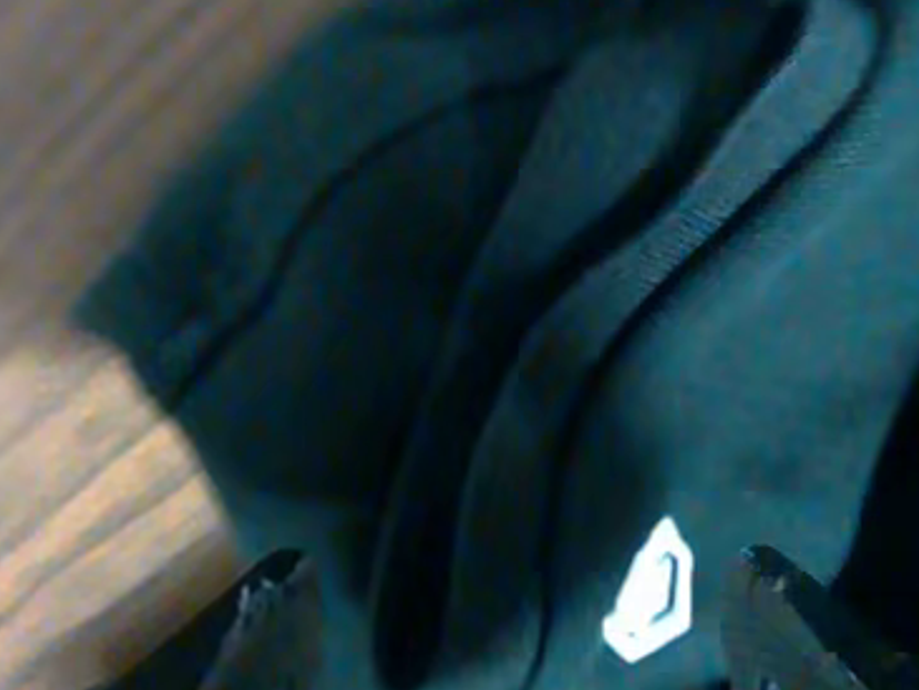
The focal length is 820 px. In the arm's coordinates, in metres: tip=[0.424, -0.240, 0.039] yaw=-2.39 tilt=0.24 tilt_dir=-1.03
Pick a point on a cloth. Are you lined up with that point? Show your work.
Cloth: at (829, 132)
Where the gripper would land: (505, 442)
Gap right in the image ~ 0.046 m
Gap up in the image ~ 0.052 m
Image right, in the arm's axes = (cos(yaw), sin(yaw)) = (cos(-2.39), sin(-2.39)) = (-0.731, -0.683)
Image up, in the arm's axes = (-sin(yaw), cos(yaw)) = (0.683, -0.731)
Move = gap right * image right + gap up * image up = 0.046 * (-0.731, -0.683) + 0.052 * (0.683, -0.731) = (0.002, -0.069) m
Target = tip + move = (0.424, -0.240) + (0.002, -0.069) = (0.426, -0.309) m
Length of the move = sqrt(0.002**2 + (-0.069)**2) = 0.069 m
Lined up (within 0.02 m)? 0.069 >= 0.02, so no
